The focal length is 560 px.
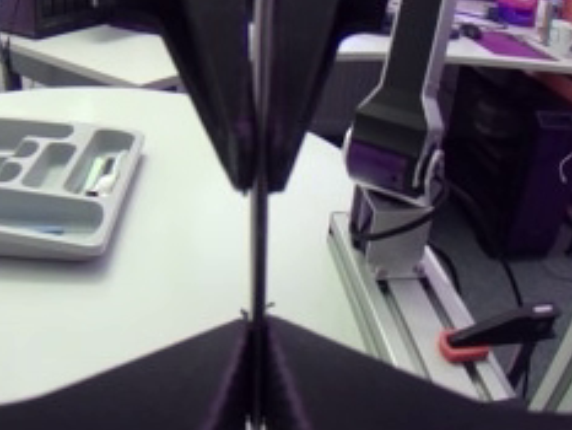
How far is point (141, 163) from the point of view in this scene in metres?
0.738

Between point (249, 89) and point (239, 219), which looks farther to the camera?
point (239, 219)

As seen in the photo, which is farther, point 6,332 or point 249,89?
point 6,332

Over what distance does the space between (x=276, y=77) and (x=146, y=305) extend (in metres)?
0.440

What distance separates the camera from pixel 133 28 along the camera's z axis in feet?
4.669

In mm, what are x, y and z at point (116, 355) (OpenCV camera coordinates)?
(-138, 117, 434)

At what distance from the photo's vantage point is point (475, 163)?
204.8 cm

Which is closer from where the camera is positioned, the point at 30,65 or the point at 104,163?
the point at 104,163

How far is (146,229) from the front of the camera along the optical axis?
59.8cm

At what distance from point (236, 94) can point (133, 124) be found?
809 millimetres

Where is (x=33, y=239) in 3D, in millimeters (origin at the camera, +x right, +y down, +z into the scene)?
(-243, 26, 498)

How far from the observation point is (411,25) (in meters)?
0.431

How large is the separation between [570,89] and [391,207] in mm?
1759

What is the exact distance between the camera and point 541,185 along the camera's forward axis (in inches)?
67.41

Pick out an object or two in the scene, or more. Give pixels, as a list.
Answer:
- spoon [258,202]

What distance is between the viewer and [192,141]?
81.0cm

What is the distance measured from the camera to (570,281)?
1.780 metres

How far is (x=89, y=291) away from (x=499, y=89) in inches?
67.27
